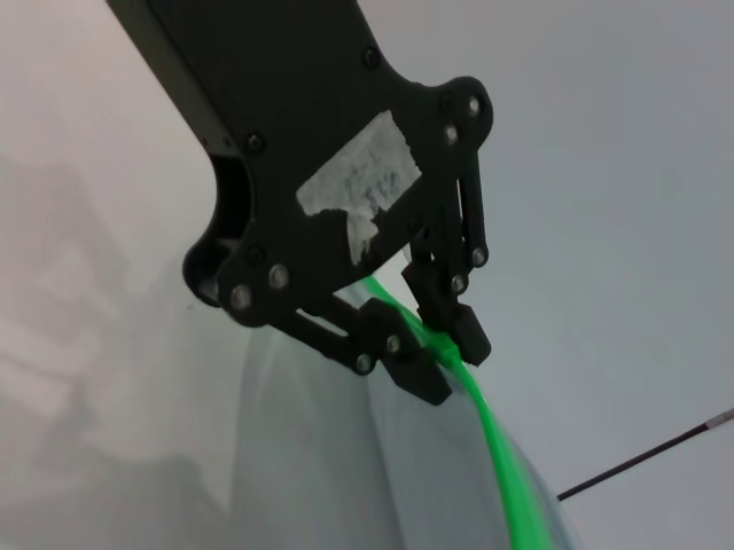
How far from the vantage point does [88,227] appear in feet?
1.058

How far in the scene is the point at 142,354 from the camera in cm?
30.5

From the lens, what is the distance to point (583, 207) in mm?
425

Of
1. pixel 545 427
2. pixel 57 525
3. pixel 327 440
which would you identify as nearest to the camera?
pixel 57 525

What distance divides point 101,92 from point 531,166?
258 millimetres

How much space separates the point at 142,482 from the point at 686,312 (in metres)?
0.297

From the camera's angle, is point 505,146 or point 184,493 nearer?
point 184,493

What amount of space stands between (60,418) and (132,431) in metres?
0.029

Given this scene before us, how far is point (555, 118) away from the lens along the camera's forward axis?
1.424 feet

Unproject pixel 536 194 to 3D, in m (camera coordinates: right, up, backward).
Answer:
(0.103, 0.053, -0.443)

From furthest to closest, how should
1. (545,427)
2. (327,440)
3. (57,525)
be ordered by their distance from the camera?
1. (545,427)
2. (327,440)
3. (57,525)

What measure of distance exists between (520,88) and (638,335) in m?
0.171

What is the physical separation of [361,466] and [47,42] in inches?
10.81

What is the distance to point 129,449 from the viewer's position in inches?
10.90

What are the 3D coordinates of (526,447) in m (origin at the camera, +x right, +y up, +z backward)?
(0.098, -0.111, -0.451)

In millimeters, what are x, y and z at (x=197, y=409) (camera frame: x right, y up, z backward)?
(-78, -59, -309)

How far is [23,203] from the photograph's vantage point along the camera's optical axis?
1.005 ft

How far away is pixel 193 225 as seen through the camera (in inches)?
14.52

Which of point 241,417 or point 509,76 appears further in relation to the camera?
point 509,76

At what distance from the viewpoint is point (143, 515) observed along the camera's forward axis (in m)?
0.267

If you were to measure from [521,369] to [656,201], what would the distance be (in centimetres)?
13.3

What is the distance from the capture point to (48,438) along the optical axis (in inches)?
10.17

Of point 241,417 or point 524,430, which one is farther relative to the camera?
point 524,430
